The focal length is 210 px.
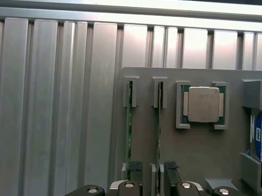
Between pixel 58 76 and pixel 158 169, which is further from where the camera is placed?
pixel 58 76

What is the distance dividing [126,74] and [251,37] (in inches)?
6.86

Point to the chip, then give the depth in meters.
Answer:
[203, 104], 0.256 meters

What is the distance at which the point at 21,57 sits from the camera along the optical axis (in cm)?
28.7

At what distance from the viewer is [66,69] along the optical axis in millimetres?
284

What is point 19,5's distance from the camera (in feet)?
0.939

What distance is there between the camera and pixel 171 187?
0.374ft

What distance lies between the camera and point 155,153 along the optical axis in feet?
0.899

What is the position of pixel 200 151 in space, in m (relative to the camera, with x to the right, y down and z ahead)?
(0.089, 0.069, 0.272)

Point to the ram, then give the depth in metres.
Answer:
(158,129), 0.269 metres

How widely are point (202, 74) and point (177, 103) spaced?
0.051 meters

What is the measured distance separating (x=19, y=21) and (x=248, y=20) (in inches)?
12.12

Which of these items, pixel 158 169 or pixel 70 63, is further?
pixel 70 63

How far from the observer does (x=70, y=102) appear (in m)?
0.285

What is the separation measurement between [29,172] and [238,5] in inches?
14.02

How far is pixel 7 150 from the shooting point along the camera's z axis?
29.2cm

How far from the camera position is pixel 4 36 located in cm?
28.7

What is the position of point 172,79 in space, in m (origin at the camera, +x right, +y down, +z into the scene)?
(0.054, -0.024, 0.270)
